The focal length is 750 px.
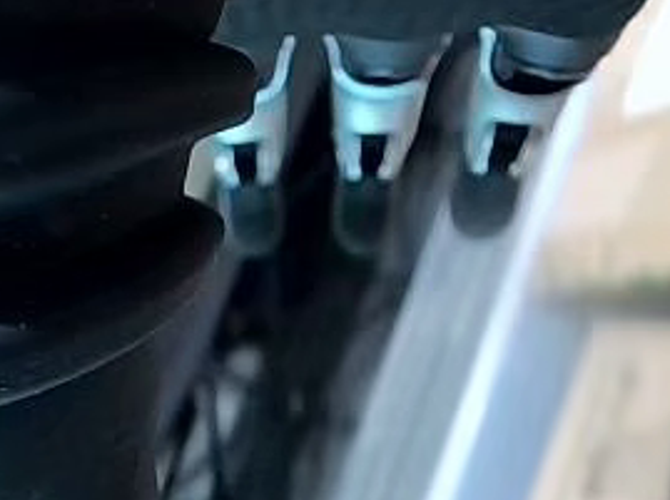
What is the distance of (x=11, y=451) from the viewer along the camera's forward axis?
0.066m

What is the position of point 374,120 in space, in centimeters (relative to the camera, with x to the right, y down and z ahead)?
(0.8, -2.7, 16.6)

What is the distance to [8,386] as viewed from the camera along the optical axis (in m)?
0.058

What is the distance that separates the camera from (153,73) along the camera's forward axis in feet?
0.199

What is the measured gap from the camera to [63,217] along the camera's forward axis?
6.0 centimetres

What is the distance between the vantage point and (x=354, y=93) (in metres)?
0.160

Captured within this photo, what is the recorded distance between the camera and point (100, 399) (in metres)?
0.071

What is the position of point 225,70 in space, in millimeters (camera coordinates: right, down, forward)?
(-10, -16, 68)

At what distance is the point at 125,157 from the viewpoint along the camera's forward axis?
60 millimetres

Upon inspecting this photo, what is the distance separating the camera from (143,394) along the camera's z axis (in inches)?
3.02

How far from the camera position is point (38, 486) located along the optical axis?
70 millimetres

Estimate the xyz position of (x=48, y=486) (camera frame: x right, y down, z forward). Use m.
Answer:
(-0.028, 0.023, 0.070)
